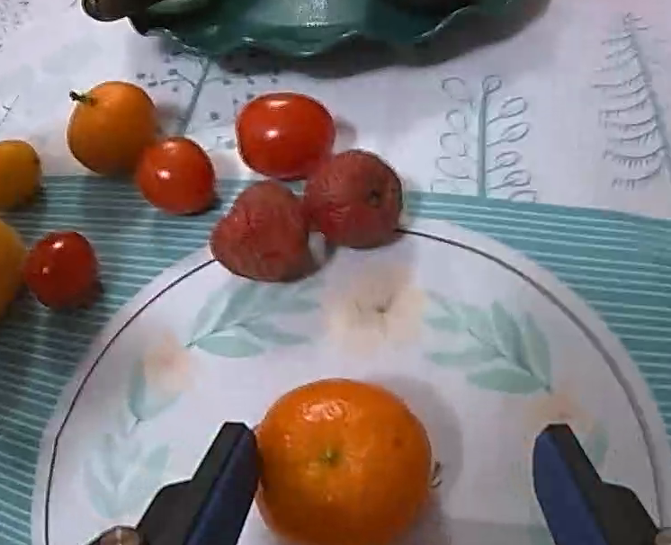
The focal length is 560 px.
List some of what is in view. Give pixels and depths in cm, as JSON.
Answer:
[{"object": "mandarin", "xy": [344, 466], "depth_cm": 11.7}, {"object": "green plate", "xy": [302, 8], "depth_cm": 25.8}]

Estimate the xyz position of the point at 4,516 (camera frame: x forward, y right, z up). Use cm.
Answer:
(15.1, -11.6, -8.1)

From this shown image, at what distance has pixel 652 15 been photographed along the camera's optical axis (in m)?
0.243

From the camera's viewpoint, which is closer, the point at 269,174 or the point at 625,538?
the point at 625,538

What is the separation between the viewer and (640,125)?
0.660 feet

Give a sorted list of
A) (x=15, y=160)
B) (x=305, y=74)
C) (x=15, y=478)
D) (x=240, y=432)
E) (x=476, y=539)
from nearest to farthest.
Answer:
(x=240, y=432), (x=476, y=539), (x=15, y=478), (x=15, y=160), (x=305, y=74)

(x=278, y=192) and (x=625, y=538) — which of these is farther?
(x=278, y=192)

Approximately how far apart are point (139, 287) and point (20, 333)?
5.5 centimetres

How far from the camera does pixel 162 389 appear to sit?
16.8 centimetres

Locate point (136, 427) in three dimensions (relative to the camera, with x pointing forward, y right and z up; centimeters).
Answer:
(16.3, -6.4, -4.8)

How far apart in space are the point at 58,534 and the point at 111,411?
0.046m

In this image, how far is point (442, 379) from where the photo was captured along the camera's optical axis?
159mm

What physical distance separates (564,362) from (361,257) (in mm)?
74

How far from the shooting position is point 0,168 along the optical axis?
0.659ft

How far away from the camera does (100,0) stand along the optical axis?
0.206m

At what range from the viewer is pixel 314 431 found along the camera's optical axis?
12.3 centimetres

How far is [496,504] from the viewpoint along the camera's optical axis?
5.42 inches

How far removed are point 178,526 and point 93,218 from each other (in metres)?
0.162
